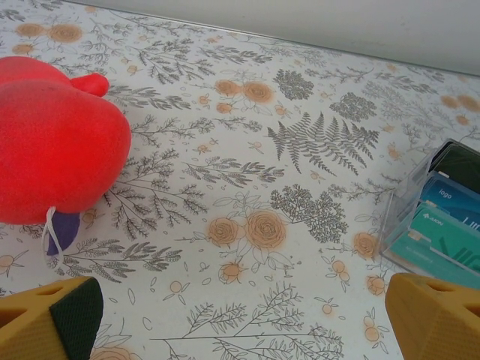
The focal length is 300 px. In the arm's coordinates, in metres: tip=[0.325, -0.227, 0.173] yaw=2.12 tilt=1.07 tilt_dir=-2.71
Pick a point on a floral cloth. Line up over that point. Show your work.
Floral cloth: pixel (229, 247)
Where the gripper would land: (198, 346)
Gap right in the picture ≈ 0.021 m
Gap up in the picture ≈ 0.081 m
Picture right, in the arm's axes = (cos(yaw), sin(yaw)) = (cos(2.12), sin(2.12)) = (-0.522, 0.853)
Picture up, in the arm's axes = (-sin(yaw), cos(yaw)) = (-0.853, -0.522)
Move = gap right · picture right + gap up · picture up = 0.021 · (-0.522, 0.853) + 0.081 · (-0.853, -0.522) = (-0.080, -0.024) m
New position = tip + move = (0.325, -0.227) + (-0.080, -0.024) = (0.245, -0.251) m
Distance to move = √((-0.080)² + (-0.024)²) = 0.084 m
Already lined up (within 0.02 m)? 0.084 ≥ 0.02, so no
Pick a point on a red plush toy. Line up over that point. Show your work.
Red plush toy: pixel (65, 138)
Where the gripper would land: (198, 346)
Gap right in the picture ≈ -0.104 m
Gap up in the picture ≈ 0.108 m
Picture right, in the arm's axes = (cos(yaw), sin(yaw)) = (cos(2.12), sin(2.12)) = (-0.522, 0.853)
Picture up, in the arm's axes = (-sin(yaw), cos(yaw)) = (-0.853, -0.522)
Move = gap right · picture right + gap up · picture up = -0.104 · (-0.522, 0.853) + 0.108 · (-0.853, -0.522) = (-0.038, -0.145) m
New position = tip + move = (0.325, -0.227) + (-0.038, -0.145) = (0.287, -0.372) m
Distance to move = √((-0.038)² + (-0.145)²) = 0.150 m
Already lined up (within 0.02 m)? 0.150 ≥ 0.02, so no
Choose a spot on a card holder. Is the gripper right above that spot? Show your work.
Card holder: pixel (430, 243)
Where the gripper would land: (198, 346)
Gap right in the picture ≈ 0.209 m
Gap up in the picture ≈ 0.084 m
Picture right, in the arm's axes = (cos(yaw), sin(yaw)) = (cos(2.12), sin(2.12)) = (-0.522, 0.853)
Picture up, in the arm's axes = (-sin(yaw), cos(yaw)) = (-0.853, -0.522)
Move = gap right · picture right + gap up · picture up = 0.209 · (-0.522, 0.853) + 0.084 · (-0.853, -0.522) = (-0.181, 0.134) m
New position = tip + move = (0.325, -0.227) + (-0.181, 0.134) = (0.144, -0.093) m
Distance to move = √((-0.181)² + 0.134²) = 0.225 m
Lined up (within 0.02 m)? 0.225 ≥ 0.02, so no
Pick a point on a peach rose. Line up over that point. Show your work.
Peach rose: pixel (265, 230)
Where the gripper would land: (198, 346)
Gap right in the picture ≈ 0.058 m
Gap up in the picture ≈ 0.101 m
Picture right, in the arm's axes = (cos(yaw), sin(yaw)) = (cos(2.12), sin(2.12)) = (-0.522, 0.853)
Picture up, in the arm's axes = (-sin(yaw), cos(yaw)) = (-0.853, -0.522)
Move = gap right · picture right + gap up · picture up = 0.058 · (-0.522, 0.853) + 0.101 · (-0.853, -0.522) = (-0.116, -0.003) m
New position = tip + move = (0.325, -0.227) + (-0.116, -0.003) = (0.209, -0.230) m
Distance to move = √((-0.116)² + (-0.003)²) = 0.116 m
Already lined up (within 0.02 m)? 0.116 ≥ 0.02, so no
